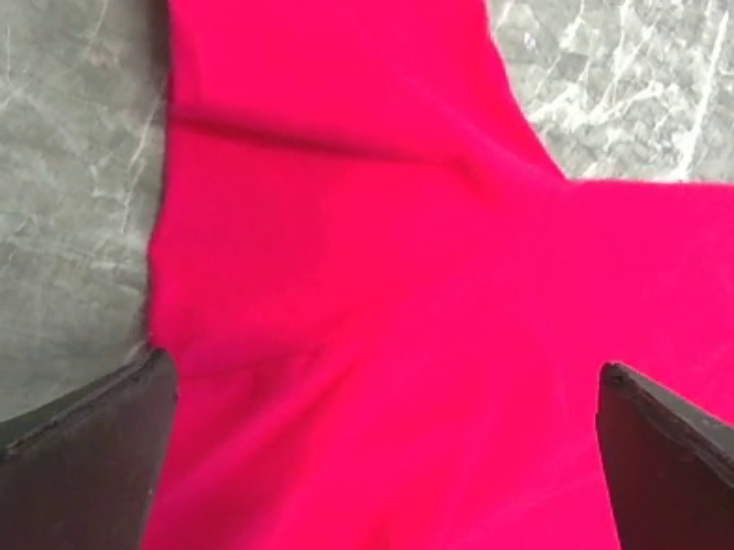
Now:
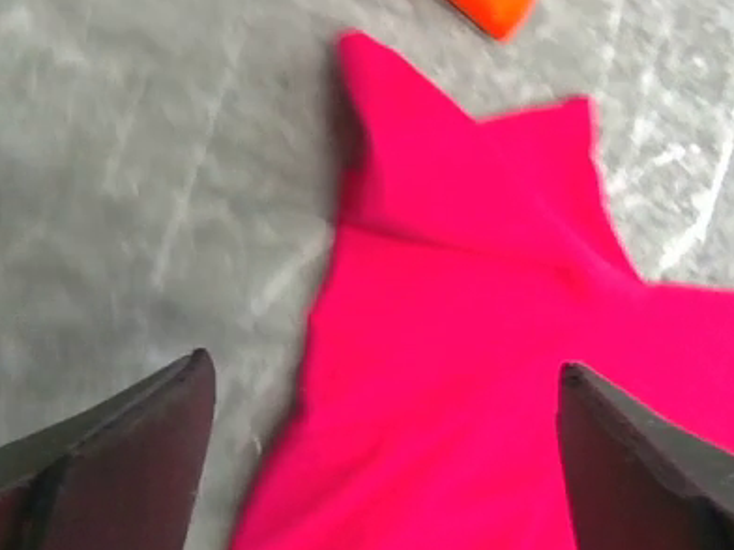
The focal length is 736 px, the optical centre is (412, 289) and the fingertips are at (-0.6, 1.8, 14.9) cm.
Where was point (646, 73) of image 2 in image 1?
[623, 6]
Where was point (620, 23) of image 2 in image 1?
out of view
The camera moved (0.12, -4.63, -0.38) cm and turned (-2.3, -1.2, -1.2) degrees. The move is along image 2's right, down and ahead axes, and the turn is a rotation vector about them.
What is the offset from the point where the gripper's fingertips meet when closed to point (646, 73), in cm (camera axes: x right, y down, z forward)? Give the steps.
Match in image 1: (623, 6)
Lens distortion: small
With the camera's turn undone = (623, 6) rotated by (2.3, 1.2, 1.2) degrees = (650, -26)
Parallax in y = -26 - 73 = -99 px
Pixels from centre = -26 - 289 = -315 px
Depth = (focal length * move down - pixels from centre * move ahead) / parallax = (736 * (-4.63) - (-315) * (-0.38)) / (-99) = (-3407.68 - 119.7) / (-99) = -3527.38 / (-99) = 35.6 cm
Right of the camera = (x - centre x) * depth / focal length = (646 - 412) * 35.6 / 736 = 11.3 cm
Down from the camera = (y - centre y) * depth / focal length = (73 - 289) * 35.6 / 736 = -10.4 cm
From the fingertips = (right, down, depth) - fingertips = (11.3, -10.4, 35.6) - (-0.6, 1.8, 14.9) = (11.9, -12.2, 20.7) cm
If I closed now, would that point be between the fingertips? no
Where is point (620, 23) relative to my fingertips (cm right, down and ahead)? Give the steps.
Match in image 1: out of view, so can't triangulate
Depth: about 33.3 cm
Right of the camera = (x - centre x) * depth / focal length = (620 - 412) * 33.3 / 736 = 9.4 cm
Down from the camera = (y - centre y) * depth / focal length = (23 - 289) * 33.3 / 736 = -12.0 cm
From the fingertips = (right, down, depth) - fingertips = (9.4, -12.0, 33.3) - (-0.6, 1.8, 14.9) = (10.0, -13.8, 18.4) cm
If I closed now, would that point be between the fingertips? no
